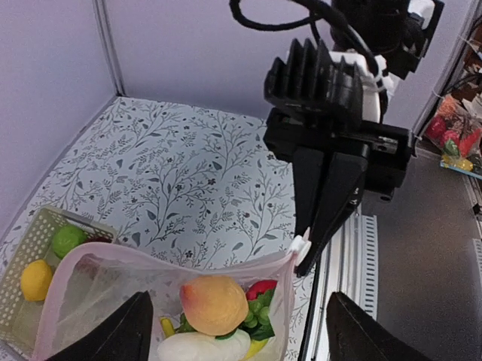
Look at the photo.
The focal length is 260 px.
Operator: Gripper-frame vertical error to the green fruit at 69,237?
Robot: down 0.185 m
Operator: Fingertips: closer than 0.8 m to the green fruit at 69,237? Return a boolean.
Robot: true
